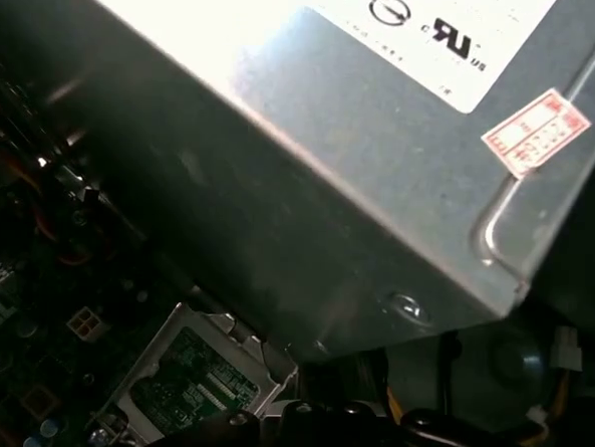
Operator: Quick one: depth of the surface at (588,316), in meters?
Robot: 0.176 meters
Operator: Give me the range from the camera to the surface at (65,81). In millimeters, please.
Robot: 88 millimeters
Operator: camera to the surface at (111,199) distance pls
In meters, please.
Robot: 0.178 meters
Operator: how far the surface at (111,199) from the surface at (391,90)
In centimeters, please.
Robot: 16.0 centimeters
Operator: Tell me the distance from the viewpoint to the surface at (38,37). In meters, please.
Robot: 0.077 meters
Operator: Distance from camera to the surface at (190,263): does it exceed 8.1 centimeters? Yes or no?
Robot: yes
